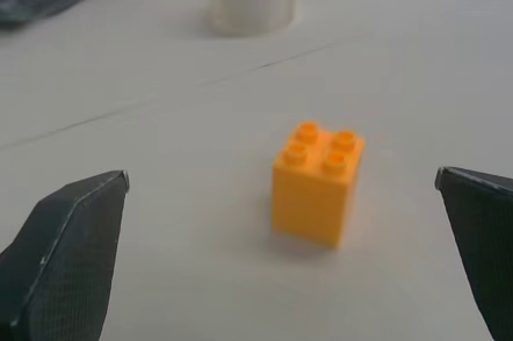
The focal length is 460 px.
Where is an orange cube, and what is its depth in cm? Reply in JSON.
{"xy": [318, 182], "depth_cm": 17.9}
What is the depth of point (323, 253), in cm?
18.8
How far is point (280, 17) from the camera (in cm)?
37.7
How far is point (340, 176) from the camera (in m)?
0.18
